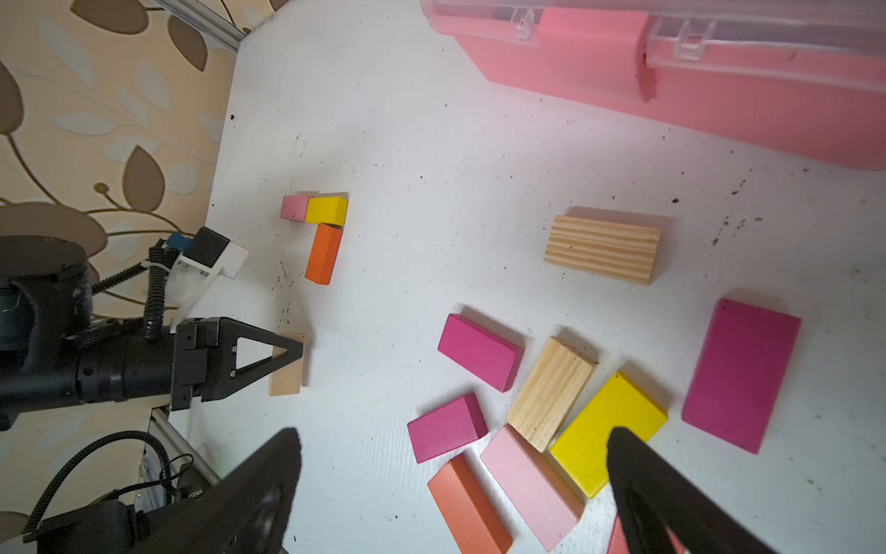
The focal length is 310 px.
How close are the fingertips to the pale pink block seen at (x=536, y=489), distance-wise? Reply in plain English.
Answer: The gap is 0.127 m.
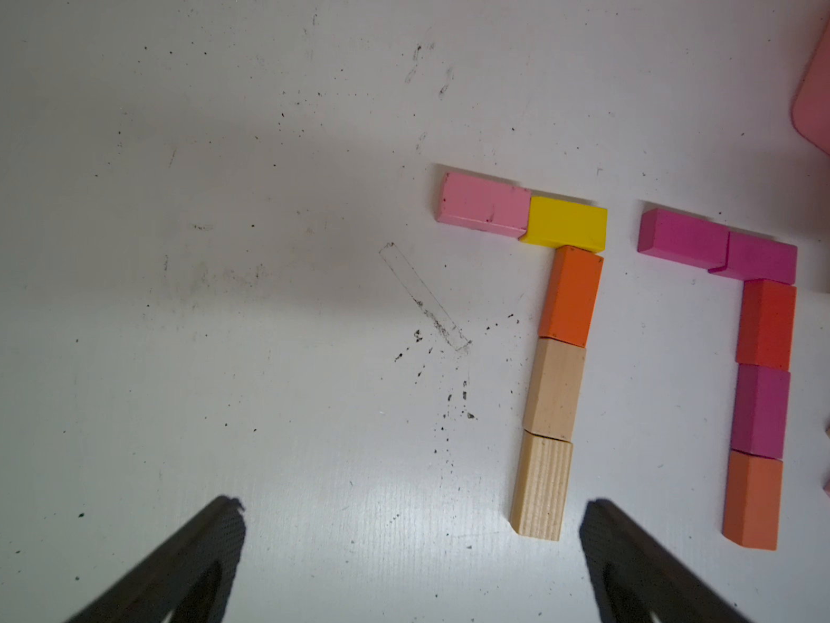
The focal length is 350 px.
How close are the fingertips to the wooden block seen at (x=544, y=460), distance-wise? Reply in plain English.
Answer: The gap is 0.166 m.
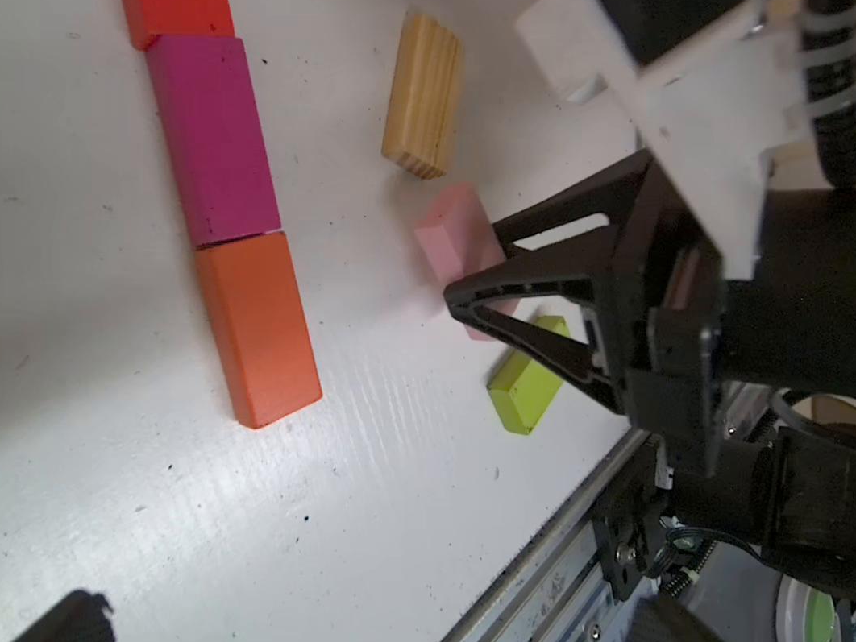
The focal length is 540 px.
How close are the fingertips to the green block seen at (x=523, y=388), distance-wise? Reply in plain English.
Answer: The gap is 0.196 m.
